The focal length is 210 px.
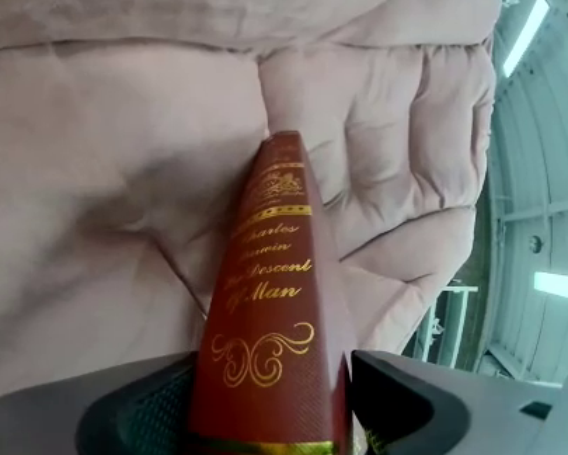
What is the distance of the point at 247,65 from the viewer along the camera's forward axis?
0.175 metres

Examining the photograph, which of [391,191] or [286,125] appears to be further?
[391,191]

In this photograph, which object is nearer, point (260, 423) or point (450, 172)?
point (260, 423)

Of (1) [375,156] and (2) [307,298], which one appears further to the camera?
(1) [375,156]

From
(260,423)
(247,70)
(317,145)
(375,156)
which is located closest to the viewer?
(260,423)

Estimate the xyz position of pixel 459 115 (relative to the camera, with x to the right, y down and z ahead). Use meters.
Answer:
(0.319, -0.211, 0.305)

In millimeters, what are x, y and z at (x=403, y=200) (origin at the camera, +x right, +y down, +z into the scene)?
(232, -56, 385)

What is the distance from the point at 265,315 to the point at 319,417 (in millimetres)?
50

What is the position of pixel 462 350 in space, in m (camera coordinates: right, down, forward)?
(2.702, 1.780, 2.322)

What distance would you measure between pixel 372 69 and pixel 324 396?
0.368 meters

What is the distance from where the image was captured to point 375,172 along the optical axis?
14.08 inches

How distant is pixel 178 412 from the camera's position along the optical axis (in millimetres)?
69

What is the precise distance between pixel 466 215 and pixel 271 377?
1.967ft

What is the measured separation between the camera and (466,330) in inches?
92.23

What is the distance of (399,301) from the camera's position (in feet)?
1.083

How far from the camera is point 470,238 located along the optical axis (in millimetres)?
458

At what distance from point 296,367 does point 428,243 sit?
43.8 centimetres

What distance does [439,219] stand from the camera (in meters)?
0.422

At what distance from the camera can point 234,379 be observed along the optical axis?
7.8 centimetres

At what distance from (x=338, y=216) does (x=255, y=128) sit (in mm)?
209

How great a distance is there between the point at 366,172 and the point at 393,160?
0.190 ft

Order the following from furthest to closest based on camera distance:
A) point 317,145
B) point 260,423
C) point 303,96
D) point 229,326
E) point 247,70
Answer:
1. point 317,145
2. point 303,96
3. point 247,70
4. point 229,326
5. point 260,423

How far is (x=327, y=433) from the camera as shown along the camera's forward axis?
58mm
